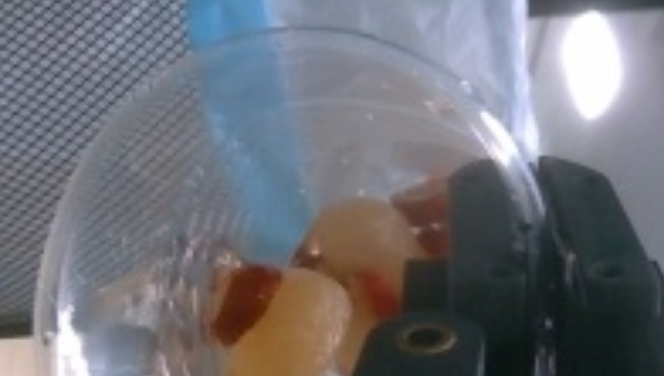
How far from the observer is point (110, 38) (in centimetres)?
24.7

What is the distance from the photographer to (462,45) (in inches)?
7.87

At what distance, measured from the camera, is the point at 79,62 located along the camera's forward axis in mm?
246

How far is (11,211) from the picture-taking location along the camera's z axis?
26.6 cm

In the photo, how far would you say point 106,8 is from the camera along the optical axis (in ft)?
0.815

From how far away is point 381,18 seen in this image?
193mm

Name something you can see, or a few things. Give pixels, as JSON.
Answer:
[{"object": "cup wall", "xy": [123, 272]}]
